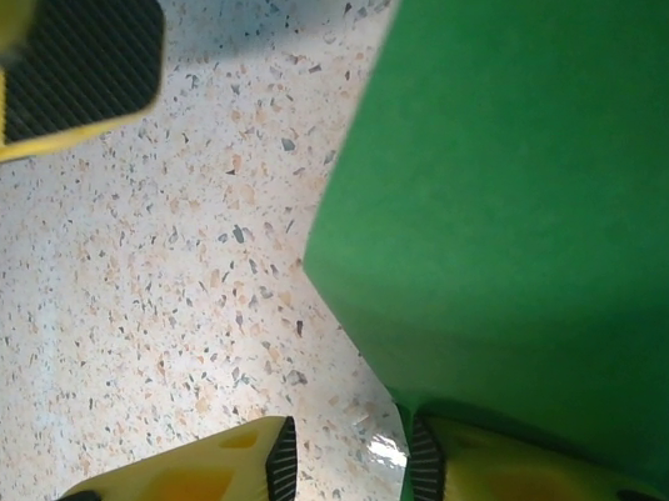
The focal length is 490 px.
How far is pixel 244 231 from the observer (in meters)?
0.123

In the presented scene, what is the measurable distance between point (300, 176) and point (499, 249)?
0.051m

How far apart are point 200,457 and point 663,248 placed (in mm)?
71

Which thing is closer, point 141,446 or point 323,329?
point 323,329

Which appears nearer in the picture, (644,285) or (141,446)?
(644,285)

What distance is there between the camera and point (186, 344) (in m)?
0.138

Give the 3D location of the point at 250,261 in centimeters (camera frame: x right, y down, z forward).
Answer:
(-2.1, 0.3, 12.2)

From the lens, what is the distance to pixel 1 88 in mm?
65

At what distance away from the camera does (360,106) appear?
0.320 feet

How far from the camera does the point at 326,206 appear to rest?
0.344 feet

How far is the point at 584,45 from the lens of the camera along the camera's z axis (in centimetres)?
6.8

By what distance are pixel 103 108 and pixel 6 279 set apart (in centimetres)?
18.7

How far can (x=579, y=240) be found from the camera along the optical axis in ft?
0.226

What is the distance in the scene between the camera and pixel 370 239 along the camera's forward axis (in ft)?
0.307

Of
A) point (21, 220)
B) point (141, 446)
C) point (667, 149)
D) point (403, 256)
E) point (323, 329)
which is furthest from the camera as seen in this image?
point (21, 220)

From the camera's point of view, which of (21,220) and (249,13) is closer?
(249,13)

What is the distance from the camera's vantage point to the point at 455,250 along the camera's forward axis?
0.266 feet

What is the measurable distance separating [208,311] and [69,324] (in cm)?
8.0

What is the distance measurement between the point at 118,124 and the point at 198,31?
0.250 feet

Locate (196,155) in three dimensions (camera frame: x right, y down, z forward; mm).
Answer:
(-37, -26, 134)

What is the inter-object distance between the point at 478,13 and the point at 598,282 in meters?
0.047

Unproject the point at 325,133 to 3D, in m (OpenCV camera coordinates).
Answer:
(-0.002, -0.025, 0.107)

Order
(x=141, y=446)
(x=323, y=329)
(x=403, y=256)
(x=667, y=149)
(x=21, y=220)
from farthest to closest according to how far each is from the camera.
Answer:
1. (x=21, y=220)
2. (x=141, y=446)
3. (x=323, y=329)
4. (x=403, y=256)
5. (x=667, y=149)
